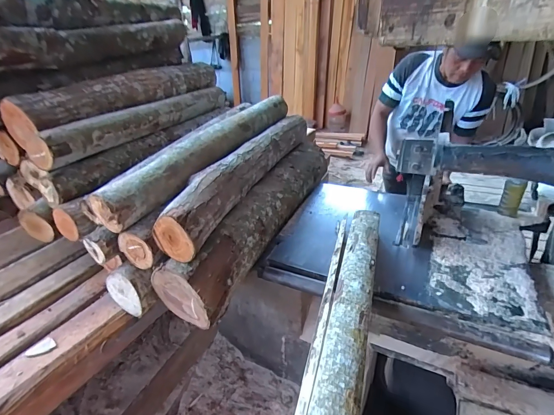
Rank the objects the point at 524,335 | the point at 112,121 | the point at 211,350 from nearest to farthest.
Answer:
1. the point at 524,335
2. the point at 112,121
3. the point at 211,350

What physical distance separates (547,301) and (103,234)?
1.380m

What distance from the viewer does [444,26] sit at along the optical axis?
1.561 feet

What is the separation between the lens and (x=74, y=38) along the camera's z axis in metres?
1.140

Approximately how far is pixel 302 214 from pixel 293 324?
447 mm

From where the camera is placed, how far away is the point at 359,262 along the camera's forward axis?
0.921 m

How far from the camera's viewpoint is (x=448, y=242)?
1126mm

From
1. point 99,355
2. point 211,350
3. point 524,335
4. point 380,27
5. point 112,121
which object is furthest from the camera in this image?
point 211,350

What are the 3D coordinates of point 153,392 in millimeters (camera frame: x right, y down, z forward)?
(-488, 728, 1196)

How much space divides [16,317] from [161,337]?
540 mm

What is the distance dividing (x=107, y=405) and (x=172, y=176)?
85.9 centimetres

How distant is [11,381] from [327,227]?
1.116 m

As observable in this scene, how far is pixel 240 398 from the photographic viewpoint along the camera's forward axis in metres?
1.419

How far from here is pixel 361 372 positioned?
25.40 inches

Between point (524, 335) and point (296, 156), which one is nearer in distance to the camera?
point (524, 335)

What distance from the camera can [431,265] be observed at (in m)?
1.045

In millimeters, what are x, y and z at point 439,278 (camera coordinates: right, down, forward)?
(482, 212, 992)

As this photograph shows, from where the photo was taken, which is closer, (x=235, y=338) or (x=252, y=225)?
(x=252, y=225)

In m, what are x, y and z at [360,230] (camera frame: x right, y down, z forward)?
(0.266, 0.076, 1.056)

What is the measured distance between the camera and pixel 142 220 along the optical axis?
936 millimetres

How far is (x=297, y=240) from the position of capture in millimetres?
1200

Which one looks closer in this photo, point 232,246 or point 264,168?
point 232,246

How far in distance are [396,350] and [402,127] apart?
1.065m
